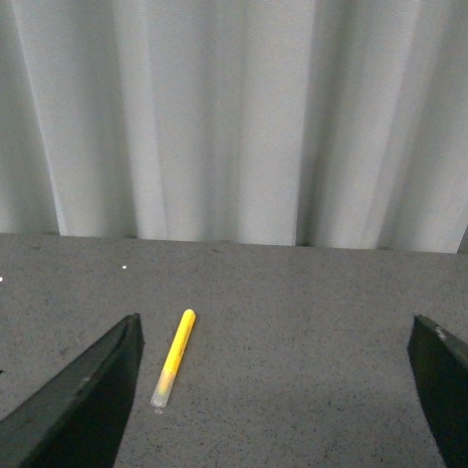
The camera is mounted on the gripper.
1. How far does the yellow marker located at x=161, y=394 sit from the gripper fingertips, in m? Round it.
0.33 m
